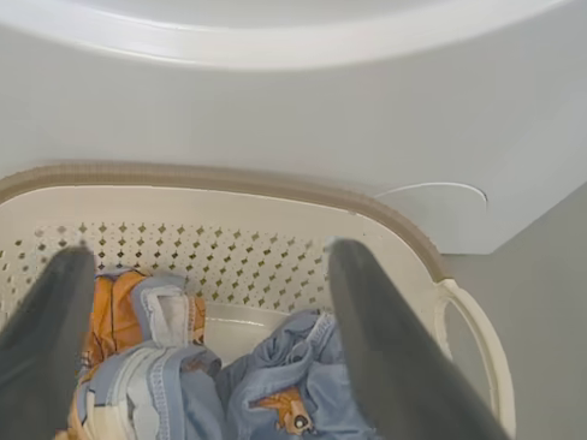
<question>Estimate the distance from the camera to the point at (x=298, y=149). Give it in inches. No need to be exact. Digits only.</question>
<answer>13</answer>
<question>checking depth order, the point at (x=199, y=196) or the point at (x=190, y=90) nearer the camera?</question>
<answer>point at (x=190, y=90)</answer>
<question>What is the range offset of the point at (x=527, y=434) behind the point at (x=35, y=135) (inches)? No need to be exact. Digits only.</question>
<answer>7</answer>
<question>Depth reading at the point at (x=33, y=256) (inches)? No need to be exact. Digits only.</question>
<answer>14</answer>
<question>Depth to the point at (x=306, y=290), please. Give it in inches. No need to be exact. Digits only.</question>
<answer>17</answer>
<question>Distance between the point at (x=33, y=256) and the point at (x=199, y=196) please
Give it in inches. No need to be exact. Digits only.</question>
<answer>4</answer>
